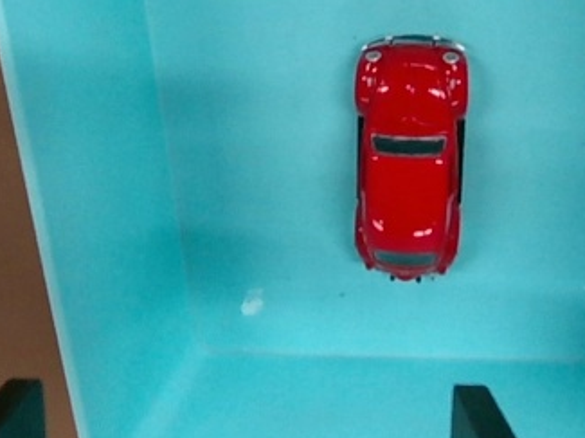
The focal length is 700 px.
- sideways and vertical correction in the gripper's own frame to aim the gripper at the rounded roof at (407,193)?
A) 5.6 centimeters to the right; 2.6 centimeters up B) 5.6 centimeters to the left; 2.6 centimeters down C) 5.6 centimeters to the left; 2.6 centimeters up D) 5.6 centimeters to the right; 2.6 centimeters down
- A) 5.6 centimeters to the right; 2.6 centimeters up
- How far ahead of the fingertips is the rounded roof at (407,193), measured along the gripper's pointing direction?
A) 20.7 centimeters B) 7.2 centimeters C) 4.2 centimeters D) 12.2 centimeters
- D) 12.2 centimeters
